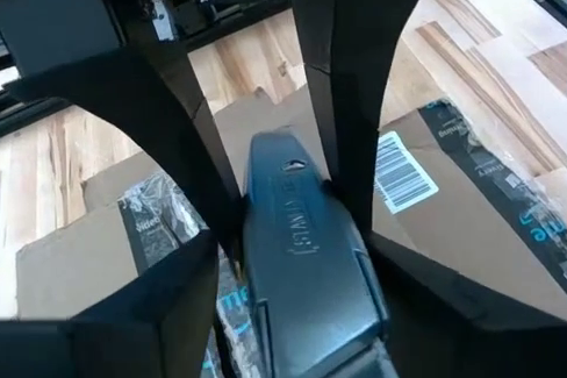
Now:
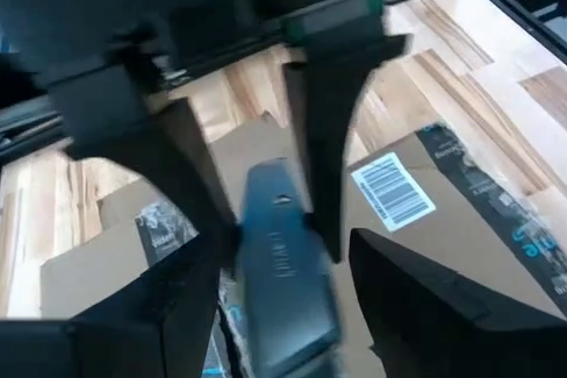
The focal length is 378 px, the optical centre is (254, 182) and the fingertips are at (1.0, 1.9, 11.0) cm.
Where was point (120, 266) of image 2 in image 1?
[104, 252]
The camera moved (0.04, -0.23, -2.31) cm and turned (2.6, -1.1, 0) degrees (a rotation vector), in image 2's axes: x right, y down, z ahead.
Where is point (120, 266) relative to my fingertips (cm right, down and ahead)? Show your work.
Same point in image 1: (104, 252)
Lens distortion: small
Without the rotation = (104, 252) rotated by (-2.6, 1.1, 0) degrees = (111, 269)
Parallax in x = 111 - 120 = -9 px, too small to triangulate
Estimated depth: about 29.6 cm
Right of the camera = (x - centre x) * depth / focal length = (120 - 254) * 29.6 / 378 = -10.5 cm
Down from the camera = (y - centre y) * depth / focal length = (266 - 182) * 29.6 / 378 = 6.6 cm
From the fingertips = (right, down, depth) - fingertips = (-10.5, 6.6, 29.6) - (1.0, 1.9, 11.0) = (-11.5, 4.7, 18.6) cm
Between the fingers? no
